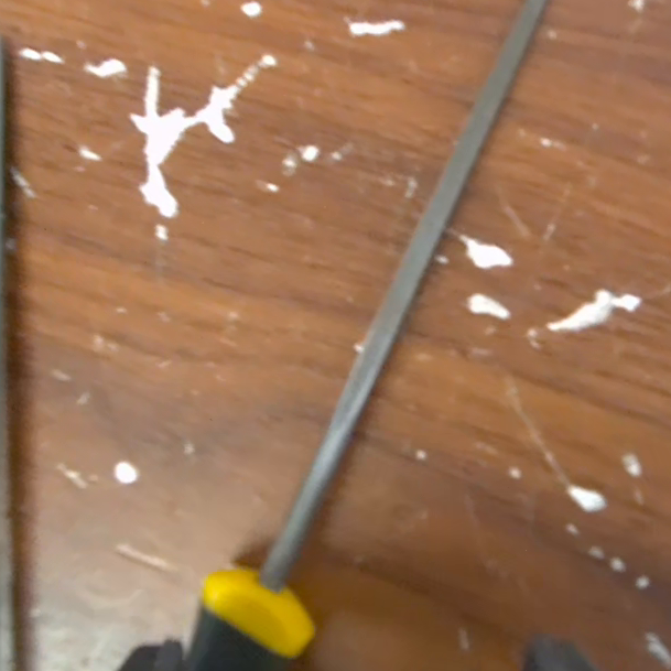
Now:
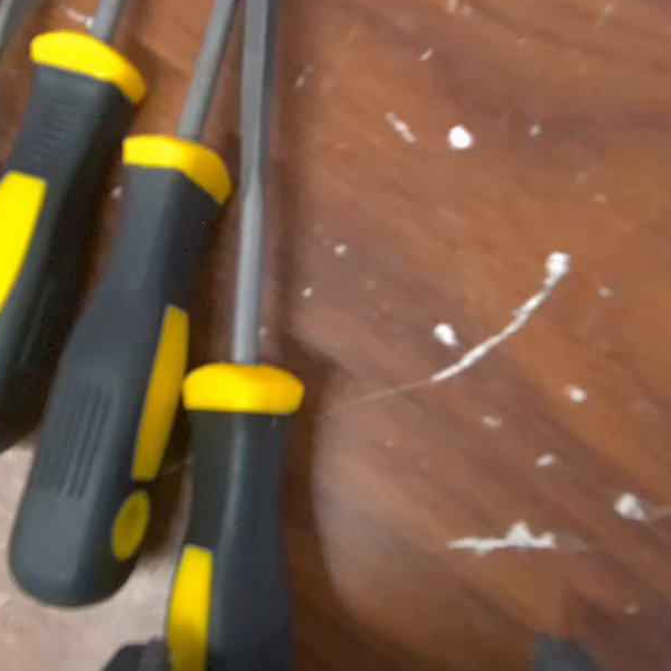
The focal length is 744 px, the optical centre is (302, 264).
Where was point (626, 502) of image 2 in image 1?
out of view
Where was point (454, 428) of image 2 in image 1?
out of view
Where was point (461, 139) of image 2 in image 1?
[127, 473]
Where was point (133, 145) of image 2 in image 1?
out of view
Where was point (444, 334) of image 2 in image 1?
out of view
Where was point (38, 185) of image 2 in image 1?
out of view
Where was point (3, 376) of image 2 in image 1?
out of view
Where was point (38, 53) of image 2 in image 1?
out of view
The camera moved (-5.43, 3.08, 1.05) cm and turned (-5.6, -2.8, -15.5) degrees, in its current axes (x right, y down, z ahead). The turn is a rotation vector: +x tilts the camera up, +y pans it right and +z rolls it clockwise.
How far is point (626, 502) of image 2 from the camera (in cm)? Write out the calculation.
In image 1: out of view, so can't triangulate
Depth ≈ 10.5 cm
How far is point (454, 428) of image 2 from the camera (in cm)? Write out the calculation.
In image 1: out of view, so can't triangulate
Depth ≈ 11.0 cm
